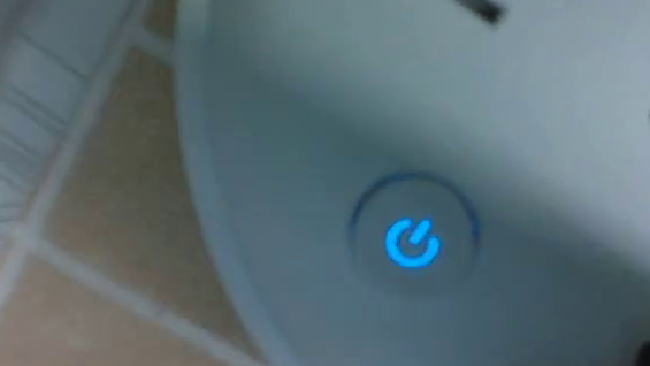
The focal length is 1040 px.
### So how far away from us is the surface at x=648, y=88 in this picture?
Approximately 121 mm.

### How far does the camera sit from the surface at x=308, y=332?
Somewhere near 138 mm.

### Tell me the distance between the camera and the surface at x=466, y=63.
Somewhere near 123 mm.

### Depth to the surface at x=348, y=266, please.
The surface at x=348, y=266 sits about 133 mm away.

